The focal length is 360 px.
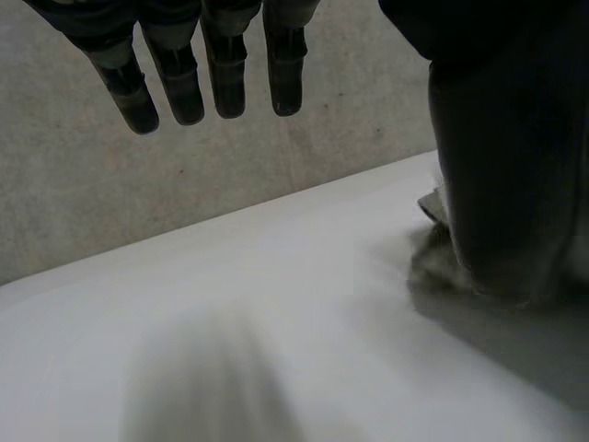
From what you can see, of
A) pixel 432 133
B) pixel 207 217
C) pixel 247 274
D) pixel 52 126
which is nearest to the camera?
pixel 247 274

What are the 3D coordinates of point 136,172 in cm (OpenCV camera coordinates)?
(-27.6, -9.0, 62.6)

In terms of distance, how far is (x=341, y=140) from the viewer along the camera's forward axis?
757 millimetres

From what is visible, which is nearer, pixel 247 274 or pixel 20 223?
pixel 247 274

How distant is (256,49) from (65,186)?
405 millimetres

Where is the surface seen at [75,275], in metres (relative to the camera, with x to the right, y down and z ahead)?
(-0.336, 0.079, 0.548)

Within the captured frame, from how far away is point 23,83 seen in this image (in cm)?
54.0

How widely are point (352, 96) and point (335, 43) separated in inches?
4.17

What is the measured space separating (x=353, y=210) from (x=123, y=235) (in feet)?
1.33

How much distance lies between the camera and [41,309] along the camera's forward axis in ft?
1.49

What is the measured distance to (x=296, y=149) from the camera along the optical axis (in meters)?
0.72

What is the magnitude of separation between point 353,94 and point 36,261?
0.66 meters

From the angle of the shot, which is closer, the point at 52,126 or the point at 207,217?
the point at 52,126

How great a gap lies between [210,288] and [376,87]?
564mm

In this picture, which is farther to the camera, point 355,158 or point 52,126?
point 355,158

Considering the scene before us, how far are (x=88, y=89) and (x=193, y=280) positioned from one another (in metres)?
0.37

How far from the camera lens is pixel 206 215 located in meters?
0.69

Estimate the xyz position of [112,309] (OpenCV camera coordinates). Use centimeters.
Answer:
(-21.3, 10.0, 41.9)

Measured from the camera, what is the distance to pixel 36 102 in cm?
55.1

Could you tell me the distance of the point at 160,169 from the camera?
0.64 m

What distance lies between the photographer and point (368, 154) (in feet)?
2.58

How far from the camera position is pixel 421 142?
83.3cm

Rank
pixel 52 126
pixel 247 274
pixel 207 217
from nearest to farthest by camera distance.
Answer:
pixel 247 274, pixel 52 126, pixel 207 217
